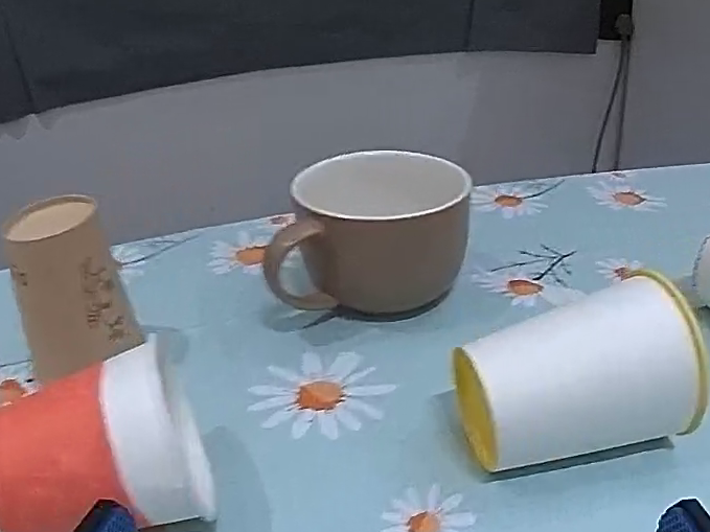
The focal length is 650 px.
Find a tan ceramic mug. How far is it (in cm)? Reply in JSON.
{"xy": [381, 231], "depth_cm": 31.4}
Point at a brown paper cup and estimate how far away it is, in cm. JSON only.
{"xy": [67, 283], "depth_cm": 28.1}
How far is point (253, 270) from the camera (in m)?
0.41
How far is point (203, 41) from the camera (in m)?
0.83
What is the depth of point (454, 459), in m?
0.27
